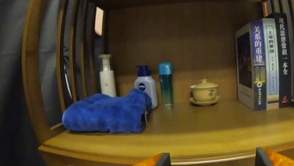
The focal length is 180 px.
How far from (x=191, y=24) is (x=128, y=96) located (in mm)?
353

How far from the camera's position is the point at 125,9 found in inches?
24.26

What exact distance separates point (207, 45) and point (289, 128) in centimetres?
40.6

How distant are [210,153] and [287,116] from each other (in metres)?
0.212

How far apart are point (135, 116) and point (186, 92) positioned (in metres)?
0.292

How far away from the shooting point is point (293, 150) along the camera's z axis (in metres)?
0.174

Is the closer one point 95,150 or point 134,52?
point 95,150

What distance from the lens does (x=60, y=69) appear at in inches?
15.90

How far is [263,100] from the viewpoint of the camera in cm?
35.4

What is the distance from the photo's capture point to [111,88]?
56.2 cm

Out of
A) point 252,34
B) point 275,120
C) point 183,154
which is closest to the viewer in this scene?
point 183,154

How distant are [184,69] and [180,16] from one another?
210 mm

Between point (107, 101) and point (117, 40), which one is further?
point (117, 40)

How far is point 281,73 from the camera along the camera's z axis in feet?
1.081

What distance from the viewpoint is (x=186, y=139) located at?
0.938 feet

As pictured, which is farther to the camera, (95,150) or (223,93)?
(223,93)

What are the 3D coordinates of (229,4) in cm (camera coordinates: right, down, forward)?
(26.6, -31.9, 52.2)

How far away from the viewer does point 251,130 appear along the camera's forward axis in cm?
26.7

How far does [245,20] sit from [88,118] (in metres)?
0.579

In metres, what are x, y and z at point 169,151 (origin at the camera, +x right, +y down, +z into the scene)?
(0.026, 0.115, 0.248)

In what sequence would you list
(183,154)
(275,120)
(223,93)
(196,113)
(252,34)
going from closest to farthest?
(183,154) < (275,120) < (252,34) < (196,113) < (223,93)

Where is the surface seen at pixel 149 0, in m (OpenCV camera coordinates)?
(-0.012, -0.312, 0.548)

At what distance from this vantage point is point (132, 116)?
0.338 m
